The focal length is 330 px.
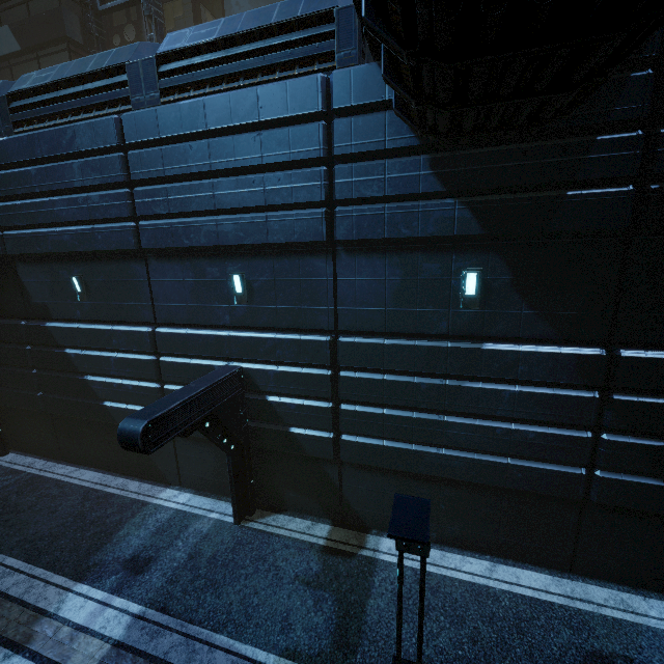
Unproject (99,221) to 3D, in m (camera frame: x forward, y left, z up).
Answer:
(10.15, 7.12, 3.38)

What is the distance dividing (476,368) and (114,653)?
9.89m

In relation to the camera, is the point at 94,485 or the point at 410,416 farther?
the point at 94,485

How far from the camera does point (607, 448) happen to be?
23.8ft

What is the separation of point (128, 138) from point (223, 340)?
6.10 m

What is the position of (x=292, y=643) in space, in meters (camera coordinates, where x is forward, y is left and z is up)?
(7.06, 0.85, -6.63)

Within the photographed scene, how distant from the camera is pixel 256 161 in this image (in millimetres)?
8156

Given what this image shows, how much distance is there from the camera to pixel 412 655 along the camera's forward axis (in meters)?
6.79

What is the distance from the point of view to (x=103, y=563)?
9.05 m

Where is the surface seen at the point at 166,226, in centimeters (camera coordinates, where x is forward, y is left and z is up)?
(938, 467, 297)

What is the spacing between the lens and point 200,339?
32.5ft

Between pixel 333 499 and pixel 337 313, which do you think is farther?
pixel 333 499

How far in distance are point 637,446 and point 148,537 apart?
1279 cm

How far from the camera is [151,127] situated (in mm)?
8805

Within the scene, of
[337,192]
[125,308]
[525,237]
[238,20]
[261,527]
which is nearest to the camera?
[525,237]

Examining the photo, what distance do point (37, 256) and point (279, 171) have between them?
9.60 m

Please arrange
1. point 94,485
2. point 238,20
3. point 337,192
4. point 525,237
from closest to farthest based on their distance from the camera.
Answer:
point 525,237
point 337,192
point 238,20
point 94,485

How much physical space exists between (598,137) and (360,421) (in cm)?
781

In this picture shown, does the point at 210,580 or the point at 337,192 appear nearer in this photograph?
the point at 337,192

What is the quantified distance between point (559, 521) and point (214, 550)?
359 inches

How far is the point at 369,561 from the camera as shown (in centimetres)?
888

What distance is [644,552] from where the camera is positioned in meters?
7.70

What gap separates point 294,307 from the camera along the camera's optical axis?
898cm
